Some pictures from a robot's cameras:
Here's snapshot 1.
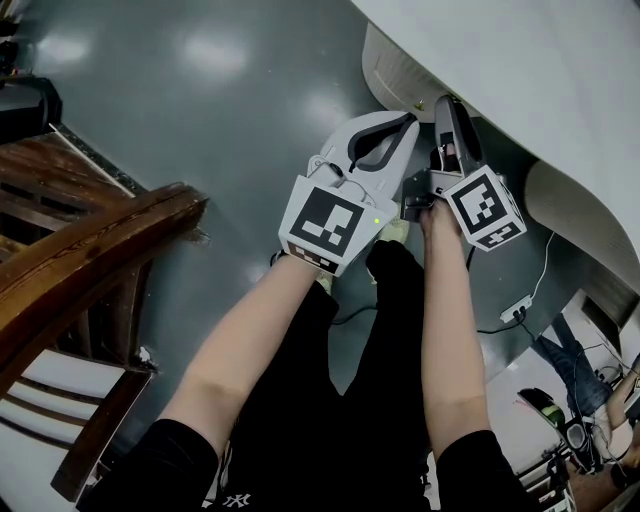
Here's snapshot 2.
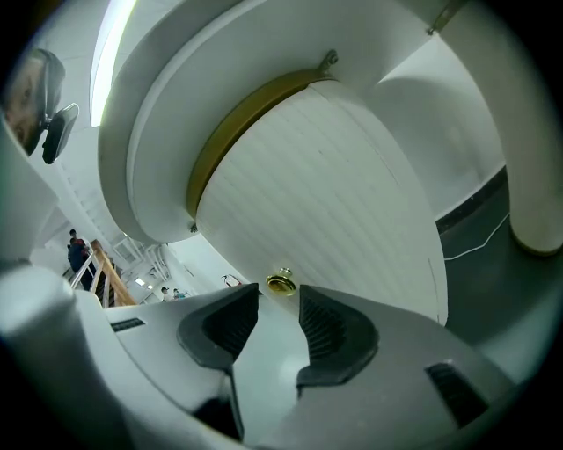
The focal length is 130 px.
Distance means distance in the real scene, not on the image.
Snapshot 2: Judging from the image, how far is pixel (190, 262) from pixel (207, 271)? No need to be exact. 0.6 m
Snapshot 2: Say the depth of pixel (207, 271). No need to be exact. 2.0 m
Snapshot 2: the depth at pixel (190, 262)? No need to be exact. 2.2 m
